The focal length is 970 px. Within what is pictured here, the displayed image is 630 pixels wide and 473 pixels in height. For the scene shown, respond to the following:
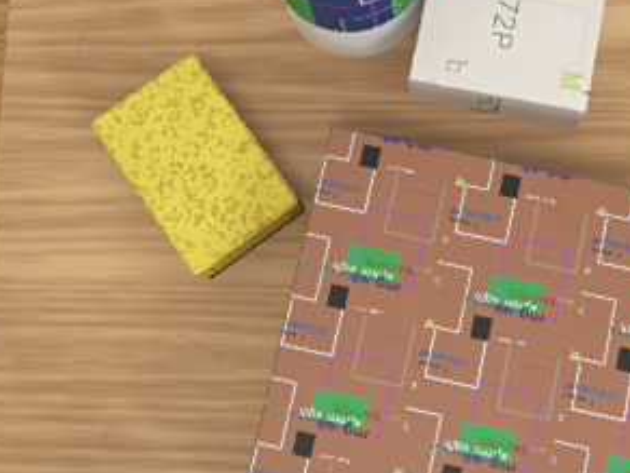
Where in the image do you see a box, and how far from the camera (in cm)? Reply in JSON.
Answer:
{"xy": [514, 1], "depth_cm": 46.2}

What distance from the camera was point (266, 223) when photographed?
47.3 centimetres

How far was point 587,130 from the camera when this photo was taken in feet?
1.60

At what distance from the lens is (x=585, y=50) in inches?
17.90

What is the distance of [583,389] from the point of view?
0.42 meters

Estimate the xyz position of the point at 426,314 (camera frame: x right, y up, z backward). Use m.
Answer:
(0.050, -0.034, -0.432)

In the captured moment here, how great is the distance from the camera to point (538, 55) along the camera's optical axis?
0.46m

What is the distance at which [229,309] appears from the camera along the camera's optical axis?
499 mm

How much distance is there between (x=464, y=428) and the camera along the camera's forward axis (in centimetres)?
42.3

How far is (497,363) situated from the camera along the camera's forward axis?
0.42 meters

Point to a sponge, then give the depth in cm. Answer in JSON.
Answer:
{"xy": [197, 167], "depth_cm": 48.0}
